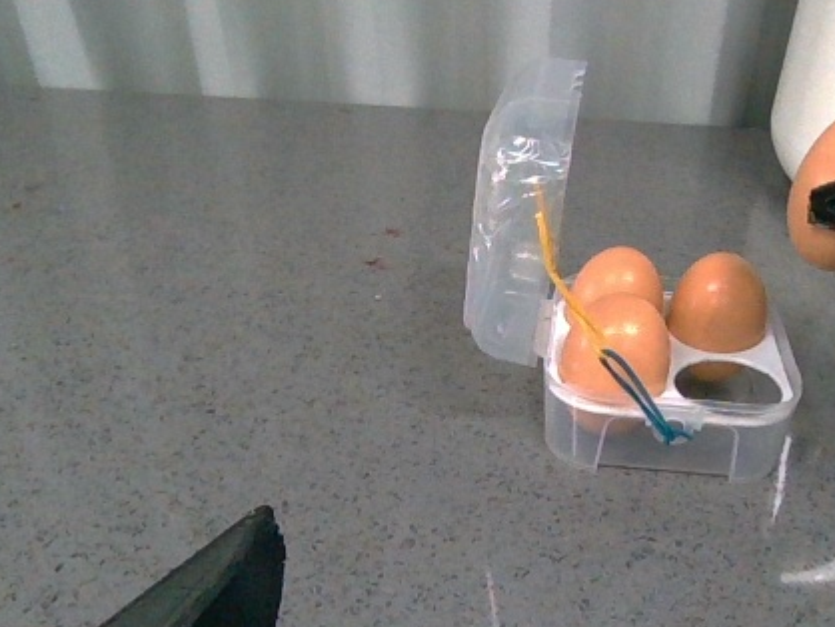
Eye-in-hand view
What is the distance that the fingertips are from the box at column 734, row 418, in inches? Around 7.9 inches, I'd say.
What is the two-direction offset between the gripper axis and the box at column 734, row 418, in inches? It's 2.5 inches to the right and 3.6 inches down in the gripper's frame.
